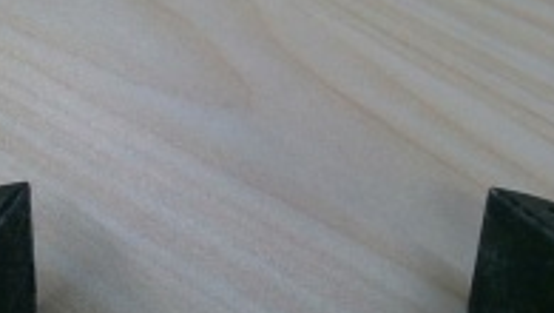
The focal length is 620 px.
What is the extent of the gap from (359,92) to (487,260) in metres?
0.05

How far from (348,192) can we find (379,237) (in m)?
0.01

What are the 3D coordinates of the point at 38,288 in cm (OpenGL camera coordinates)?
(-4.2, -2.3, -10.4)

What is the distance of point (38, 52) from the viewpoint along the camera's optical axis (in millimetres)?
130

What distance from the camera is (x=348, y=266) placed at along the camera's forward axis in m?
0.11

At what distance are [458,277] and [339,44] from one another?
0.182ft

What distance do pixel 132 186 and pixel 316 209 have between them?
36 millimetres

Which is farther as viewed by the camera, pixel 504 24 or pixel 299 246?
pixel 504 24

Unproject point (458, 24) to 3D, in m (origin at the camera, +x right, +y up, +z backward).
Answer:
(0.040, 0.030, -0.146)

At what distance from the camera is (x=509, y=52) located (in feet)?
0.47

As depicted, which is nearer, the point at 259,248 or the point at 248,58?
the point at 259,248

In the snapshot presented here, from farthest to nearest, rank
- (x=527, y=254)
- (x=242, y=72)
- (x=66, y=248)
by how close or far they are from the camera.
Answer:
(x=242, y=72) > (x=66, y=248) > (x=527, y=254)

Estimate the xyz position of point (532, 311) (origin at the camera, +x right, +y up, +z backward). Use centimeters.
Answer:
(3.3, -2.0, -8.6)

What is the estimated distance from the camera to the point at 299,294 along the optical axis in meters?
0.11

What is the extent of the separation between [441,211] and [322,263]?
0.084 feet

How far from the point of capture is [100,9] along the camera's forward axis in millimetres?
138

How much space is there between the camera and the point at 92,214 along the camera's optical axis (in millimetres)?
113

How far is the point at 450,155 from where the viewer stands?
12.8cm

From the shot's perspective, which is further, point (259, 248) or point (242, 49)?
point (242, 49)

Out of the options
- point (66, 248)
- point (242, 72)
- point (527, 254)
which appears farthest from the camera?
point (242, 72)

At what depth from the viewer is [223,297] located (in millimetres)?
108

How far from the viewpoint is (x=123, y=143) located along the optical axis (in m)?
0.12

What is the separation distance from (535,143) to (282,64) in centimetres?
5.3
